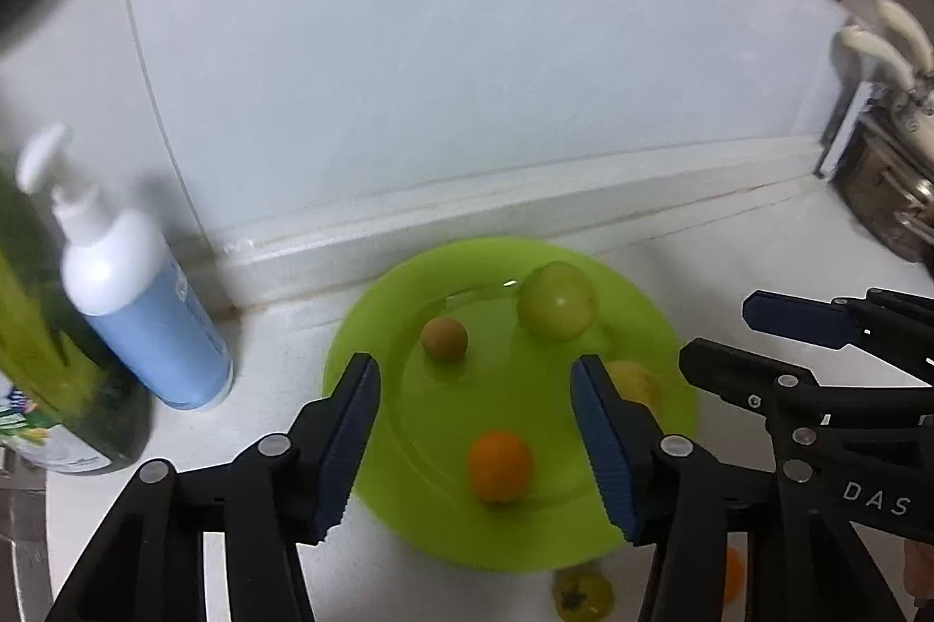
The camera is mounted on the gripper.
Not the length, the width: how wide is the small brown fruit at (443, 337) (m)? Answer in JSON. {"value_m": 0.029}
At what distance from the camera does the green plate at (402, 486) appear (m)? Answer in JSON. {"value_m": 0.193}
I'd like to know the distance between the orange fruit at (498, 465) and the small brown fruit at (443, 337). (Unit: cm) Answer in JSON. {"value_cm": 8.4}
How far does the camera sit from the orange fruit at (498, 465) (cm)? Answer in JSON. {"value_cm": 18.7}
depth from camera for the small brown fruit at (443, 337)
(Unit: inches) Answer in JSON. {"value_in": 9.7}
